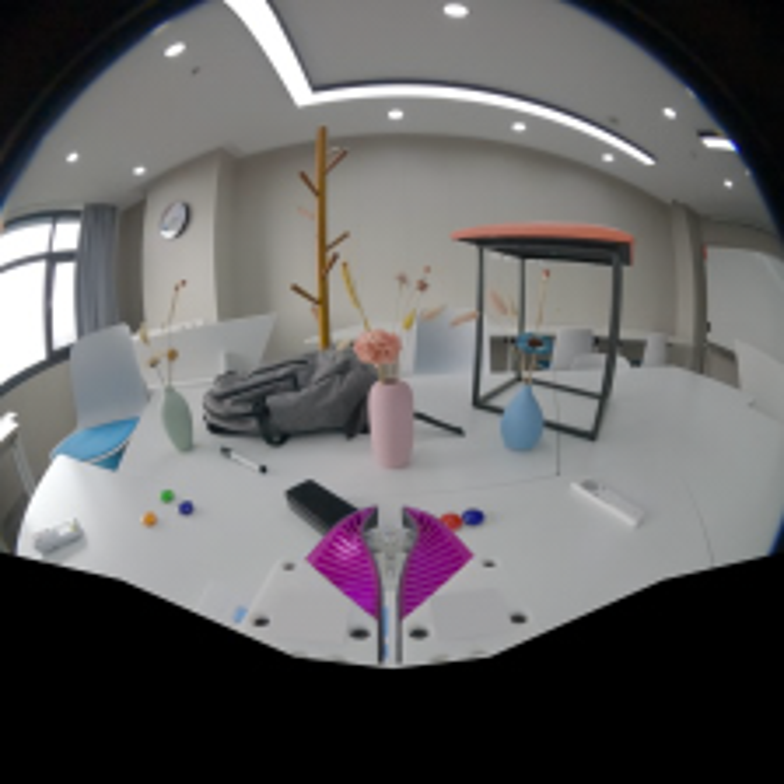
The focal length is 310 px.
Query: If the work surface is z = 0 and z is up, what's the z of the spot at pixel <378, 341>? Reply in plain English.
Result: The spot at pixel <378, 341> is 232 mm above the work surface.
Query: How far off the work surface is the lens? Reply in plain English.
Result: The lens's height over the work surface is 302 mm.
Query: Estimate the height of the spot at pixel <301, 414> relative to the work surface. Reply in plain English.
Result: Measured up from the work surface, the spot at pixel <301, 414> is at 62 mm.
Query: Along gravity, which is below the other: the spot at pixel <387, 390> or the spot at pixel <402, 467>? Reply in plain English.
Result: The one that's lower is the spot at pixel <402, 467>.
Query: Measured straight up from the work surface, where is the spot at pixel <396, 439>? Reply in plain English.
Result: The spot at pixel <396, 439> is 59 mm above the work surface.
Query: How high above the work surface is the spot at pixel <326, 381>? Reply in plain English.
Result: Relative to the work surface, the height of the spot at pixel <326, 381> is 121 mm.
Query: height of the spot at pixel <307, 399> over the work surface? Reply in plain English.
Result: Relative to the work surface, the height of the spot at pixel <307, 399> is 93 mm.
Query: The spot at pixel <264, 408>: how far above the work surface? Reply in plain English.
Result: Relative to the work surface, the height of the spot at pixel <264, 408> is 79 mm.
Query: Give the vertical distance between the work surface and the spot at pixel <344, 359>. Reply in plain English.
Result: Measured up from the work surface, the spot at pixel <344, 359> is at 158 mm.
